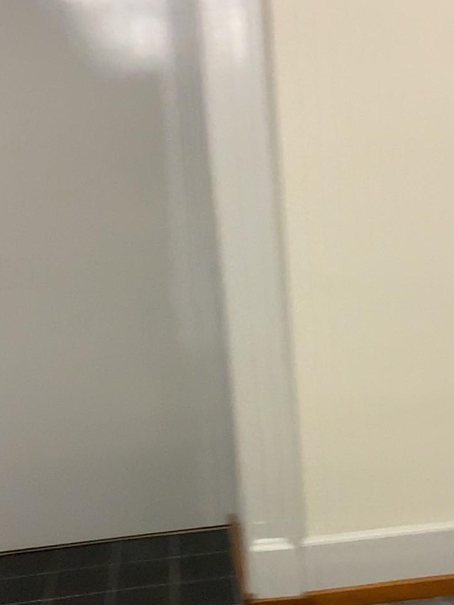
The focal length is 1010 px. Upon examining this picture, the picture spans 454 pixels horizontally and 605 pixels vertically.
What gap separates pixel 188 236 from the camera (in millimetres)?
3339

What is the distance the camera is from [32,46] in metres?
3.30

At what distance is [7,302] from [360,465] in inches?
52.3

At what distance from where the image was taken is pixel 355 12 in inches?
107

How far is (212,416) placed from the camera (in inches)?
128

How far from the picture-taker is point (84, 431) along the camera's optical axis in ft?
11.7

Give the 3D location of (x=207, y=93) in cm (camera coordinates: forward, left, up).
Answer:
(268, 5, 54)

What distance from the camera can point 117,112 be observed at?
132 inches

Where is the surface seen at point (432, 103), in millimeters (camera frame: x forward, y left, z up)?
(2766, -561, 546)

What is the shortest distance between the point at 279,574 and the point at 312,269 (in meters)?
0.92

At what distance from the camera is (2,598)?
324 centimetres

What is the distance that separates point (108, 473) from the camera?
3.60 m

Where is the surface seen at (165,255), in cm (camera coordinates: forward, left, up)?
(344, 21, 16)

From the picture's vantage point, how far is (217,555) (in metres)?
3.47
